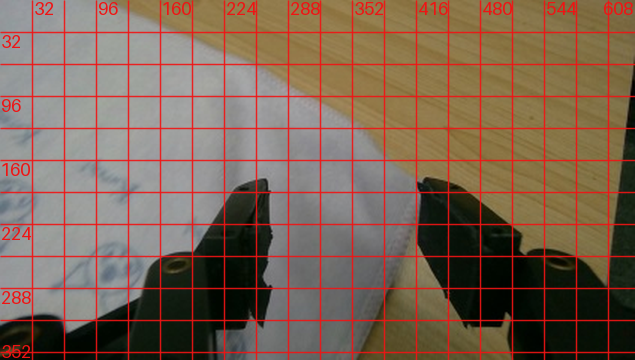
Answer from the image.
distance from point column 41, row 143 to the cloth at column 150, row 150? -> 1.9 inches
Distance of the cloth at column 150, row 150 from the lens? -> 5.8 inches
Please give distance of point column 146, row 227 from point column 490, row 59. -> 7.7 inches
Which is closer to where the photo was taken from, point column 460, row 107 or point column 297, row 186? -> point column 297, row 186
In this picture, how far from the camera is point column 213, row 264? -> 2.7 inches
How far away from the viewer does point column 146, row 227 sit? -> 5.2 inches
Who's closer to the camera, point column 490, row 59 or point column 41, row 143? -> point column 41, row 143
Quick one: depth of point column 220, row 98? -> 6.3 inches
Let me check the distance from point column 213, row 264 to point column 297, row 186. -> 3.0 inches
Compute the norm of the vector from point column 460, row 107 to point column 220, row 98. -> 4.8 inches
